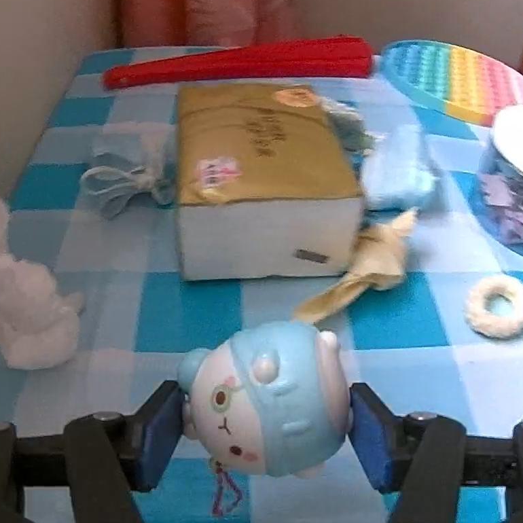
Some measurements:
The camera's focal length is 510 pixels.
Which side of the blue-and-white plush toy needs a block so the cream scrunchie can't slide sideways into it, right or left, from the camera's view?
right

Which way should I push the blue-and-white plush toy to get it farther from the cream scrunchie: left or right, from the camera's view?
left

